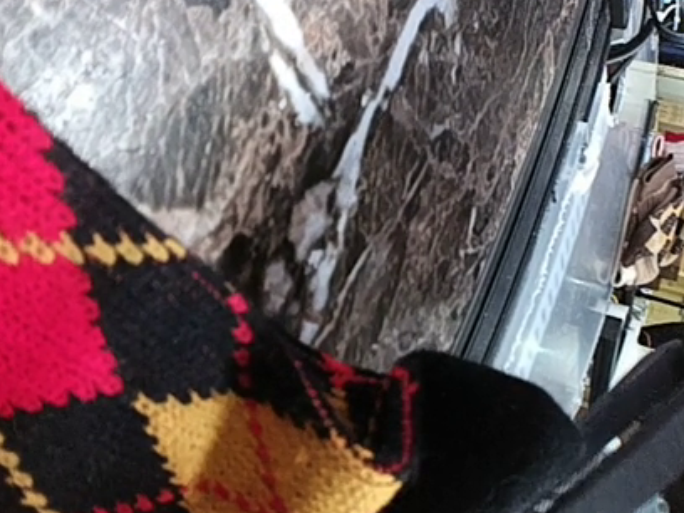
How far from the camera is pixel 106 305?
55 mm

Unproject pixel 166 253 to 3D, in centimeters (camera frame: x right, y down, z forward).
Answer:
(-1.9, 0.0, 6.0)

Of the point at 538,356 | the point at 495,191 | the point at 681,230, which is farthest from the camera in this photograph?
the point at 681,230

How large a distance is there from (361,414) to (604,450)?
90 mm

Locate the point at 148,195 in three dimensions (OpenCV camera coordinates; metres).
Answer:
(-0.024, -0.008, 0.070)

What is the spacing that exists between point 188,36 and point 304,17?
0.024m

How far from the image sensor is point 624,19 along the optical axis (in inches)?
12.10

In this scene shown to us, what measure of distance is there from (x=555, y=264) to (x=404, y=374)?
0.704ft

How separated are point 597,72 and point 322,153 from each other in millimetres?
268

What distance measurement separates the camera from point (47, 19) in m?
0.052

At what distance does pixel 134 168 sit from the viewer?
0.067 metres

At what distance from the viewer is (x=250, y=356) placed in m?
0.070

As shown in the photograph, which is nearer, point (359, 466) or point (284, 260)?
point (359, 466)

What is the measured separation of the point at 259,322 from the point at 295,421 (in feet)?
0.043

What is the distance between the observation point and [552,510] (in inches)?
3.18

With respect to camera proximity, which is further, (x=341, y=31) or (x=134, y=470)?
(x=341, y=31)

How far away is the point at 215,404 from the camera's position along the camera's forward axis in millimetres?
68

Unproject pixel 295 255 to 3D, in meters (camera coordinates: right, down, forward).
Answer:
(-0.008, 0.000, 0.100)

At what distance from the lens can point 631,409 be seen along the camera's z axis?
5.44 inches

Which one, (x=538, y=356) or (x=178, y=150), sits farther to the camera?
(x=538, y=356)

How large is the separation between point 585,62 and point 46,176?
0.940 ft

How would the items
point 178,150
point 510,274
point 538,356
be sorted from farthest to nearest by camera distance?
point 538,356 > point 510,274 > point 178,150

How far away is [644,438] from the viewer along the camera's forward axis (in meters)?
0.080
